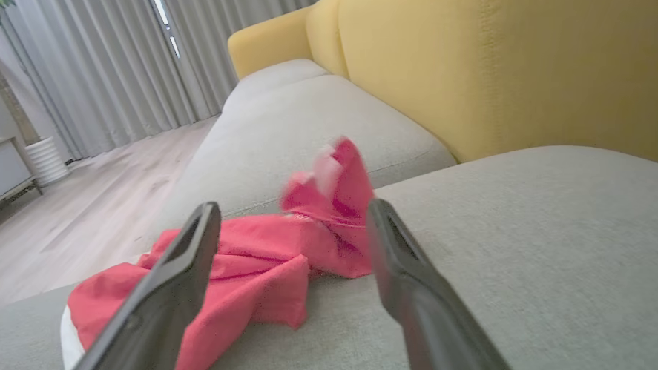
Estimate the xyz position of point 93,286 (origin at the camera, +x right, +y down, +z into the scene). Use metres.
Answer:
(-0.207, 0.090, 0.301)

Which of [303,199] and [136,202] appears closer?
[303,199]

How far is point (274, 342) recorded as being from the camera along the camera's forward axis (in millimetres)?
257

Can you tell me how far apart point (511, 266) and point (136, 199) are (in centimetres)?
194.8

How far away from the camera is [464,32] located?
1.799 ft

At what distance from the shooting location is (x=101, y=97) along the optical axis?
3.305 metres

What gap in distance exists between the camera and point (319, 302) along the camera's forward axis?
0.284m

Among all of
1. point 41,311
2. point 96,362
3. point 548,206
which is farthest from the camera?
point 41,311

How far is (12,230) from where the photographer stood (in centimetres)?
196.0

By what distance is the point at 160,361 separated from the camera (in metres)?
0.065

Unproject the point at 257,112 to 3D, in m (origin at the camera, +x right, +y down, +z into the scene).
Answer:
(-0.226, -0.228, 1.127)

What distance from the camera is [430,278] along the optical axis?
77 mm

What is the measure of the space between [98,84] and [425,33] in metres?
3.586

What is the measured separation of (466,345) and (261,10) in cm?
363.2

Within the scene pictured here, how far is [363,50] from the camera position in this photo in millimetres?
1164

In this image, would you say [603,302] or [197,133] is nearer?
[603,302]

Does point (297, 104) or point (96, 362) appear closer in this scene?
point (96, 362)

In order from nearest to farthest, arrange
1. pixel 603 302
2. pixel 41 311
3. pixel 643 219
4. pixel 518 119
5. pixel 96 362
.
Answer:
pixel 96 362, pixel 603 302, pixel 643 219, pixel 41 311, pixel 518 119

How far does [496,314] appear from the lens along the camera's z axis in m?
0.245

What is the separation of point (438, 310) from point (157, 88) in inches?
150.29

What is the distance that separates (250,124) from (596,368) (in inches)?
35.47

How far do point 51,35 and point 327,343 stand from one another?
4039 millimetres

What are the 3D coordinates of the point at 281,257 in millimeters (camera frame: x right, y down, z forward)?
(-37, 56, 278)
